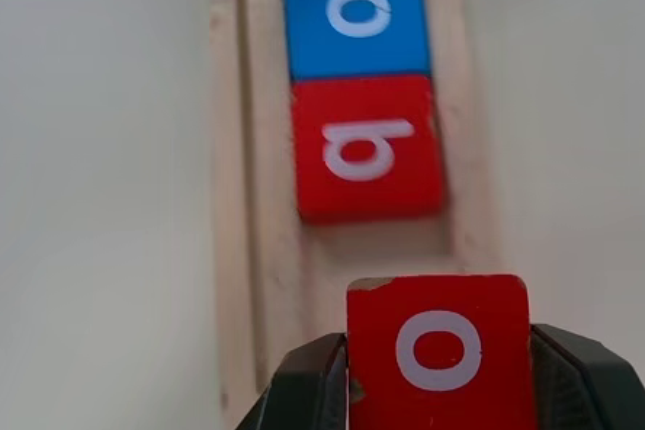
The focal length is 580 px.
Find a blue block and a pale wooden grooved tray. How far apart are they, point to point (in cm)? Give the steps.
Blue block: pixel (355, 9), depth ≈ 12.7 cm
Pale wooden grooved tray: pixel (284, 272), depth ≈ 11.9 cm
Difference across the image ≈ 6.0 cm
Depth difference = 12.7 − 11.9 = 0.8 cm
Straight-line distance = √(difference across the image² + depth difference²) = √(6.0² + 0.8²) = 6.1 cm
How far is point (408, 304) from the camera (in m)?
0.096
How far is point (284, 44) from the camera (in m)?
0.126
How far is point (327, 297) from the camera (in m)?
0.122
